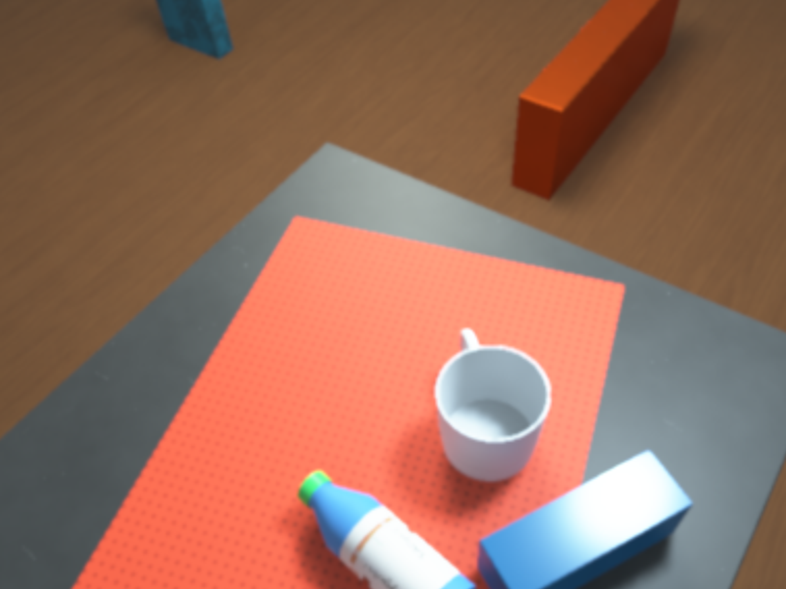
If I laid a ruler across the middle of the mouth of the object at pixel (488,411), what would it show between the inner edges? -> about 9.1 cm
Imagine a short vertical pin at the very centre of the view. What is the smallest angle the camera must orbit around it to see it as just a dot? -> about 41°
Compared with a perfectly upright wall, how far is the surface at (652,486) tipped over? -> about 90°
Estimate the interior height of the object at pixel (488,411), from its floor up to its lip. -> about 7.9 cm
